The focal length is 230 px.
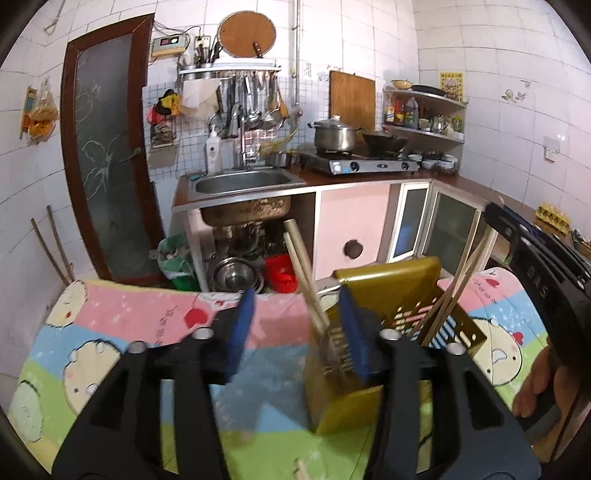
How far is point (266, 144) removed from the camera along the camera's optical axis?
1.332m

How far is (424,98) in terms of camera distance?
4.647ft

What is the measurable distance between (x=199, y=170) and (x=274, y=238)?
0.642 m

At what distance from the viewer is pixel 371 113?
5.129ft

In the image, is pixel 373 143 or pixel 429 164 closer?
pixel 373 143

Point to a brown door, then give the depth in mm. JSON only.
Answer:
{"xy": [107, 155], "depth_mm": 970}

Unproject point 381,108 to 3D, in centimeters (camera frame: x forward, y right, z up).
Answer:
(159.9, 71.6, 106.1)

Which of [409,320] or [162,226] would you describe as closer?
[409,320]

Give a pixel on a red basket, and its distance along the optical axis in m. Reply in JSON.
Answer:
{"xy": [280, 273], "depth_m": 1.234}

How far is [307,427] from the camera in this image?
7.14 inches

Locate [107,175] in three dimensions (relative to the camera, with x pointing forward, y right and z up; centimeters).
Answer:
(102.1, -116.4, 36.9)

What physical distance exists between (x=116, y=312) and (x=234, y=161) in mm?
1170

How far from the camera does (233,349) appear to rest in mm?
74

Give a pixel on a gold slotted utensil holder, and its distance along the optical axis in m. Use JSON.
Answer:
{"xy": [391, 280], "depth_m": 0.174}

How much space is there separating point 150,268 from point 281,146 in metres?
1.255

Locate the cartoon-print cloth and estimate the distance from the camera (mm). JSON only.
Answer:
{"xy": [122, 314], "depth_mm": 289}

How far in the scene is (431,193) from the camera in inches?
53.47

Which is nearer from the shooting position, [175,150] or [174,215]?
[175,150]

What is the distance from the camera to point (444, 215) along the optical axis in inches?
51.83

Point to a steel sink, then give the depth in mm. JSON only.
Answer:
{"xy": [243, 182], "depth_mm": 1034}

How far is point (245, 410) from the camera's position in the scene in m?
0.194

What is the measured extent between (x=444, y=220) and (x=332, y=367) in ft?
5.123
